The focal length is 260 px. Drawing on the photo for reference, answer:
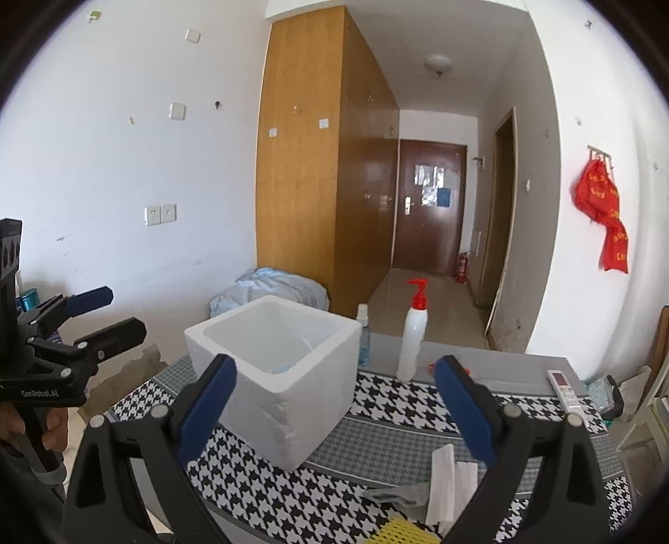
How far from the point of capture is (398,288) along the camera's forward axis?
310.0cm

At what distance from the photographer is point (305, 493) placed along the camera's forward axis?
23.7cm

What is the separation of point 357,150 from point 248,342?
1665 mm

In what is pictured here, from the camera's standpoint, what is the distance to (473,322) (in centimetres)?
226.8

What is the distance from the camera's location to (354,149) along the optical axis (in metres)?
1.597

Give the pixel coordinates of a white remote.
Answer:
[565, 389]

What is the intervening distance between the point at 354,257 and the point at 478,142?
2.763 meters

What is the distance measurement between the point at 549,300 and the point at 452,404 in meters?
1.470

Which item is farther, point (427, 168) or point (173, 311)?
point (427, 168)

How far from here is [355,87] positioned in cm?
138.7

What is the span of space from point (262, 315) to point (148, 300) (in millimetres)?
962

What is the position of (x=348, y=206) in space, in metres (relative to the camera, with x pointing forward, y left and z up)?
(1.655, -0.087, 0.520)

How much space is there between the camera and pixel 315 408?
0.276 meters

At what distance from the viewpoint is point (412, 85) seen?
224.9 centimetres

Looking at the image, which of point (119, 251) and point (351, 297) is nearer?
point (119, 251)

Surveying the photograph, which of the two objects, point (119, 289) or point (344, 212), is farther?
point (344, 212)

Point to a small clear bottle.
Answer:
(363, 335)

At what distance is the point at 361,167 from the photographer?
70.94 inches

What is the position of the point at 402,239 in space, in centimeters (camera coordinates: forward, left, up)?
(376.6, -103.0, 69.1)
